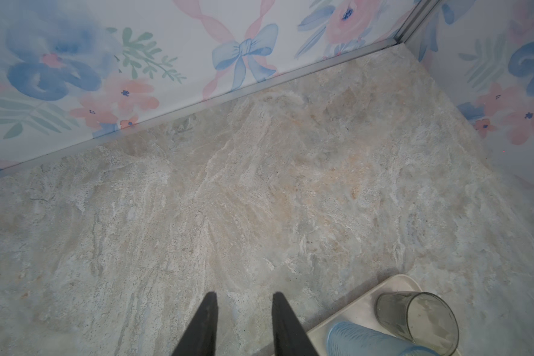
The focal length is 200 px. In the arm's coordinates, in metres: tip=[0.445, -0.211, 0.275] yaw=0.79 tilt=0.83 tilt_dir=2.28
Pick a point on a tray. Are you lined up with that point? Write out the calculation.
Tray: at (401, 283)
Going straight down, the gripper lands at: (233, 275)
Error right in the image ≈ 0.302 m
Error up in the image ≈ -0.015 m
Image right, in the arm's axes = (cos(yaw), sin(yaw)) = (cos(0.79), sin(0.79)) = (0.704, 0.710)
Image up, in the arm's axes = (-sin(yaw), cos(yaw)) = (-0.710, 0.704)
Move = error right · image right + error up · image up = 0.302 · (0.704, 0.710) + (-0.015) · (-0.710, 0.704) = (0.223, 0.204) m
Target = tip + move = (0.445, -0.211) + (0.223, 0.204) = (0.668, -0.007) m
Distance to move = √(0.223² + 0.204²) = 0.302 m
Lined up (within 0.02 m)? 0.302 ≥ 0.02, so no
